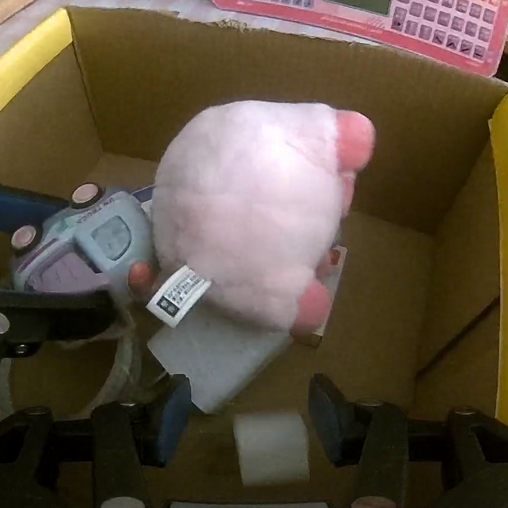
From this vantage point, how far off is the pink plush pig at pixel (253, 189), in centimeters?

Roughly 13.3 cm from the viewpoint.

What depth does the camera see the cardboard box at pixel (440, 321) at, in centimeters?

The depth is 19.1 cm.

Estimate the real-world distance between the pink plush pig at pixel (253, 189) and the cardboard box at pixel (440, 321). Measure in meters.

approx 0.118 m

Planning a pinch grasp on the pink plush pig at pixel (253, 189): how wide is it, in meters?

Close to 0.066 m.

